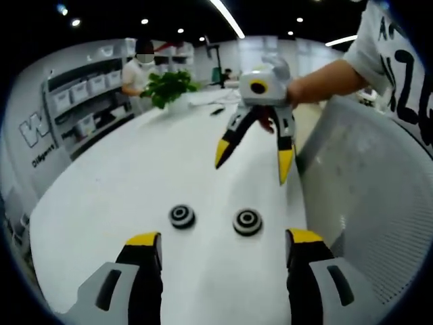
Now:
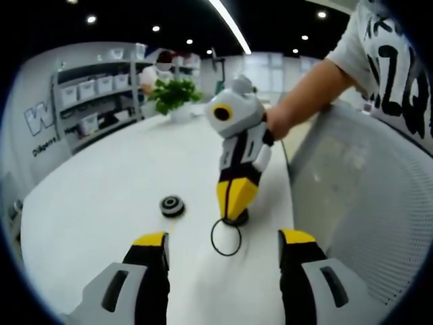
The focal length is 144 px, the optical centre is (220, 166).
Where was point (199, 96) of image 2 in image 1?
[195, 86]
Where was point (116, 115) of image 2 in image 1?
[112, 112]
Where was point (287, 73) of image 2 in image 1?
[283, 55]
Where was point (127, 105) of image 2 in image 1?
[123, 101]
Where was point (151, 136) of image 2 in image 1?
[149, 132]
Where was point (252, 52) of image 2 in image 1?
[245, 36]
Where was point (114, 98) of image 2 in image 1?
[108, 96]
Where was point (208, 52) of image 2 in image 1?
[200, 39]
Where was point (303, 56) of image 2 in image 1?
[299, 38]
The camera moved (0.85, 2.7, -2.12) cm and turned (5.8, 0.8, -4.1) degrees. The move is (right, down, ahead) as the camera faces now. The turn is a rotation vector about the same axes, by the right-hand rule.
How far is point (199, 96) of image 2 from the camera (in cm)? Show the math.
Match in image 1: (195, 86)
Lens distortion: too large to triangulate
Depth by eye ≈ 81.7 cm
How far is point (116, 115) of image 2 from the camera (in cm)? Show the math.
Match in image 1: (112, 112)
Lens distortion: too large to triangulate
Depth by eye ≈ 187.5 cm
